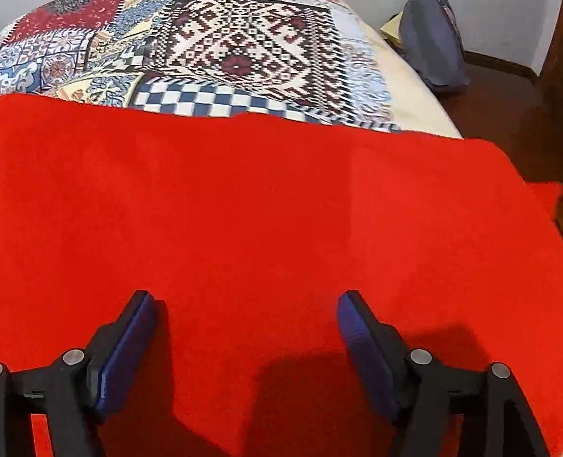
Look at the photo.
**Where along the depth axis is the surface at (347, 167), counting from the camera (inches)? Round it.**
Around 6in.

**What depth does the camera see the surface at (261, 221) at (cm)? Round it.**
Around 14cm.

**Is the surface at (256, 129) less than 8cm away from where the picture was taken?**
No.

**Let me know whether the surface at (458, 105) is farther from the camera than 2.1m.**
No.

